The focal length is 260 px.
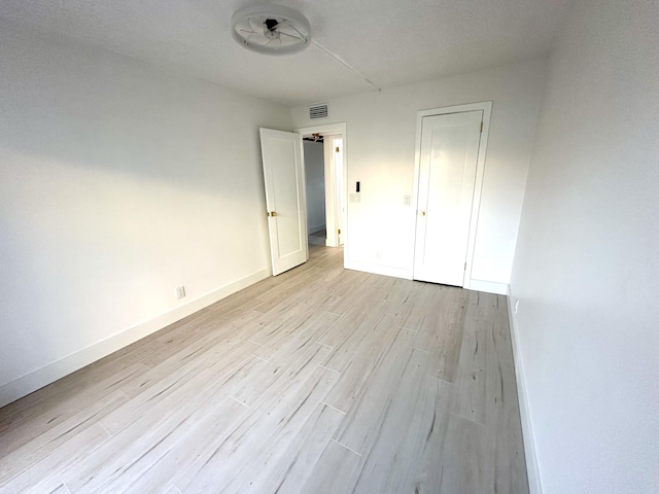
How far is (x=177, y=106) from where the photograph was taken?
8.41 ft

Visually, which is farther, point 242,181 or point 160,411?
point 242,181

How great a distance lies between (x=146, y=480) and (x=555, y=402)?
195cm

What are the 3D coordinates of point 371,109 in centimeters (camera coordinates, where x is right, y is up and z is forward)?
(54, 179, 338)

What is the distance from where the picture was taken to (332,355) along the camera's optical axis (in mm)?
2152

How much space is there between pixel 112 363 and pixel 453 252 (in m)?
3.66

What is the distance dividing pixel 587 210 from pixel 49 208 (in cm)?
317

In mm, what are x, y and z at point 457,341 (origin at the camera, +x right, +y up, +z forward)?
(1131, -832, 2293)

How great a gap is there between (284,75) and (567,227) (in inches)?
107

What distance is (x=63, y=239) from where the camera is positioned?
6.43ft

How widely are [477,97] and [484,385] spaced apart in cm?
279

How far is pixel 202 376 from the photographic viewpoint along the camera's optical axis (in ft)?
6.48

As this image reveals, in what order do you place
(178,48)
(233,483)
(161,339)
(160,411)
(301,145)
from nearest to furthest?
1. (233,483)
2. (160,411)
3. (178,48)
4. (161,339)
5. (301,145)

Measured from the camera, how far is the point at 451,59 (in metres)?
2.40

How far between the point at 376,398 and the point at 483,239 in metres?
2.30

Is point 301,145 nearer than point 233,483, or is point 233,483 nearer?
point 233,483

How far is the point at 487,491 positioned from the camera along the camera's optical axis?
1.21 meters

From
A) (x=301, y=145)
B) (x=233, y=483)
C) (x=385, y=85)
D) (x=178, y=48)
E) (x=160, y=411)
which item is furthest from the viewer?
(x=301, y=145)

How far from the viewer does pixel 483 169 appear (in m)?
2.90

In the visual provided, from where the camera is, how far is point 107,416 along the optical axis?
65.9 inches

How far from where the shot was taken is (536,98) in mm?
2525

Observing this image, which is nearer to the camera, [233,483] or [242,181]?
[233,483]

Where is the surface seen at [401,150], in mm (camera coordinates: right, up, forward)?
(913, 1228, 3314)
